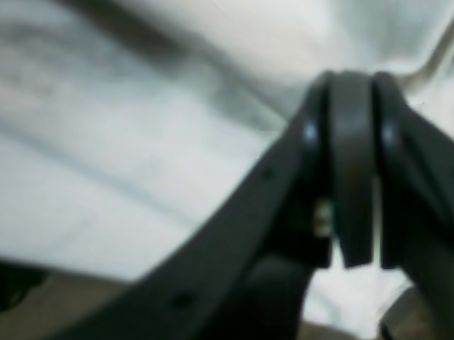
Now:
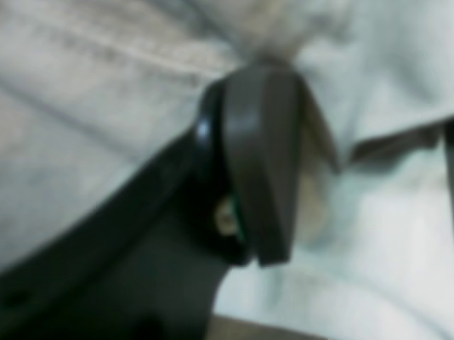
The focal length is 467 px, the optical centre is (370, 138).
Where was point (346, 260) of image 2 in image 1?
hidden
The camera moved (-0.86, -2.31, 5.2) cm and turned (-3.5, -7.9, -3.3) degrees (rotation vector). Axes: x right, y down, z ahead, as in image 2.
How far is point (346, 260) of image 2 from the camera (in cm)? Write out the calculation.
In image 1: hidden, so can't triangulate
Estimated depth ≈ 12.1 cm
